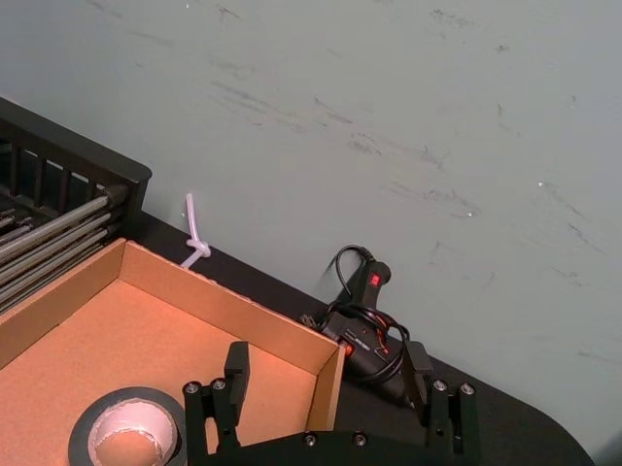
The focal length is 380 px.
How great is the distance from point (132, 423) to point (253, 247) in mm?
217

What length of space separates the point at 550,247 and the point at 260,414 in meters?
0.29

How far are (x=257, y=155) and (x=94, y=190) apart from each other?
14.3cm

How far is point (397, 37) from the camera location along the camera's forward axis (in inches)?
12.03

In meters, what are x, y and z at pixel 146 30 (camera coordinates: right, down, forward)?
(-0.153, -0.191, 0.347)

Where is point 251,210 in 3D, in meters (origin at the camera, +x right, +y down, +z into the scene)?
(-0.064, -0.029, 0.394)

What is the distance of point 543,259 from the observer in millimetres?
354

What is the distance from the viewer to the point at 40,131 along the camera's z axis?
0.967ft

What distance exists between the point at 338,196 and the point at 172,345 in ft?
0.64

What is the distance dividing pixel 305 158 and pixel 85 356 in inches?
9.35

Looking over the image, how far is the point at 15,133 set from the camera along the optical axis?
0.958 ft

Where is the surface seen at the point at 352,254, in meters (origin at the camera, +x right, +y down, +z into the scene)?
(0.040, 0.016, 0.391)

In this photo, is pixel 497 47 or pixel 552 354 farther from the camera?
pixel 552 354

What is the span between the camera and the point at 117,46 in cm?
35.9

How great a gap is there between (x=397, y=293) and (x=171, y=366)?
0.23 meters

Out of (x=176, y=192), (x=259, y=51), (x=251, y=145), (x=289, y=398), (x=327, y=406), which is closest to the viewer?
(x=327, y=406)

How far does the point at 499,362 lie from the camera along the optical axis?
16.06 inches

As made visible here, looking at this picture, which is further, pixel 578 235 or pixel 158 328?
pixel 578 235

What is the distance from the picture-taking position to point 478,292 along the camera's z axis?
1.249 ft

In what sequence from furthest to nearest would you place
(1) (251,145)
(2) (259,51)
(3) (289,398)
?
(1) (251,145), (2) (259,51), (3) (289,398)

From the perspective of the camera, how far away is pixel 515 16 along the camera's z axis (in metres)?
0.28

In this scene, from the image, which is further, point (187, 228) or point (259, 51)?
point (187, 228)

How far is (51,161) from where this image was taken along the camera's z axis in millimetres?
315
